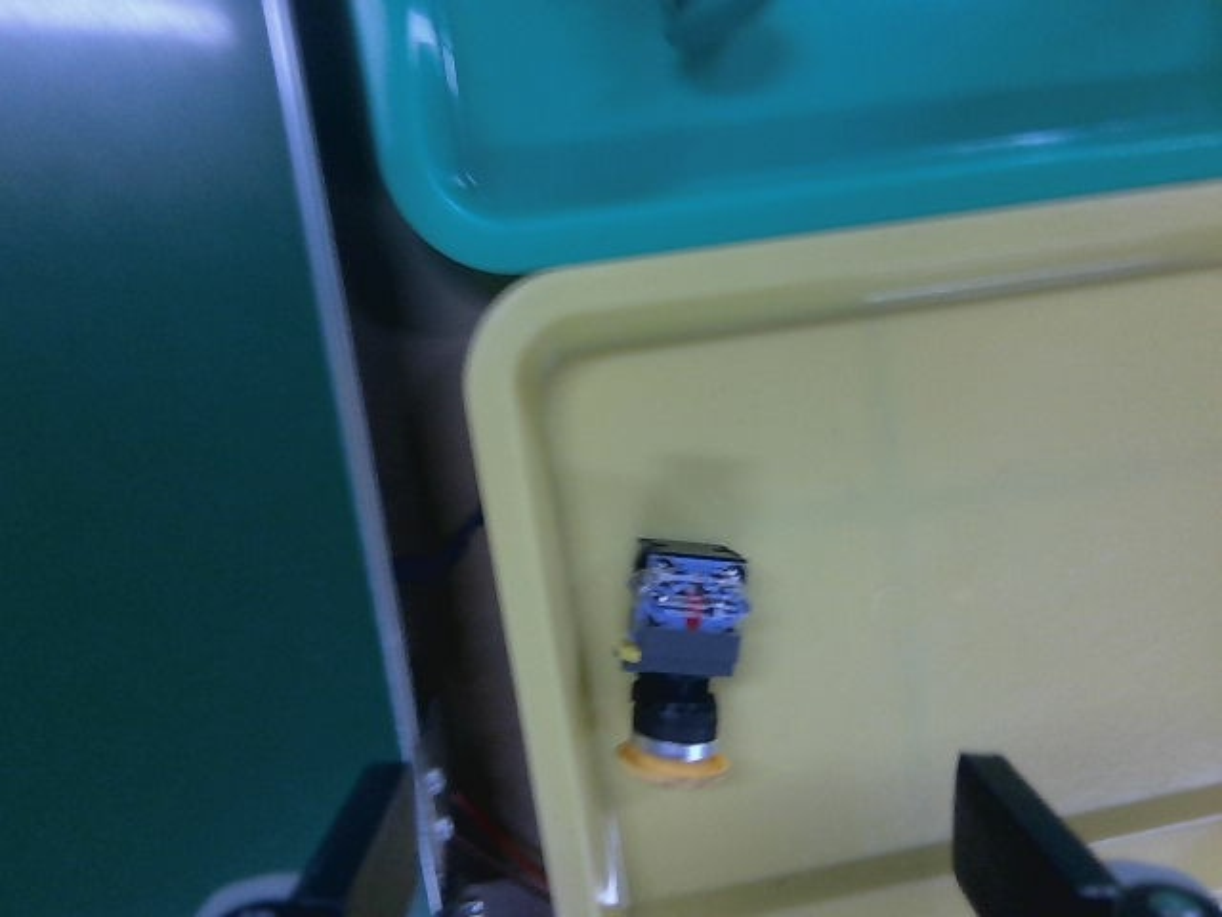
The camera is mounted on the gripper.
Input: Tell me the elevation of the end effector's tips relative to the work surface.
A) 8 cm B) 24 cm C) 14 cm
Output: A)
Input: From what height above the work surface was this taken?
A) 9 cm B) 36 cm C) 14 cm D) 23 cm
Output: D)
